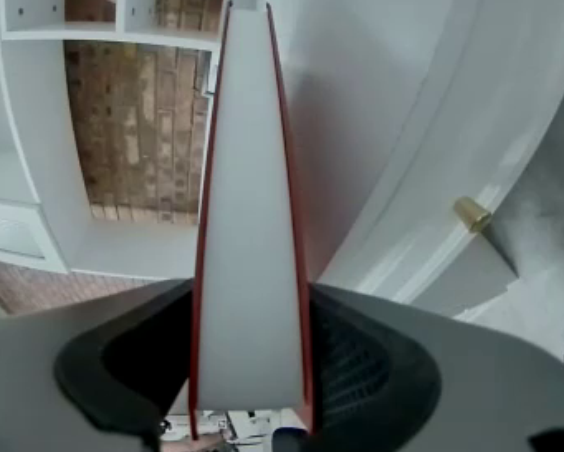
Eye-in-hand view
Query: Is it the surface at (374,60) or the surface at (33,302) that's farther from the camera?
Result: surface at (33,302)
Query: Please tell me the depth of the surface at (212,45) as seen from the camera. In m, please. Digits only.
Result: 0.333
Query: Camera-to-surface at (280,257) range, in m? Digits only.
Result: 0.097
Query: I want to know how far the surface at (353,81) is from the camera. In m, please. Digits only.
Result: 0.145
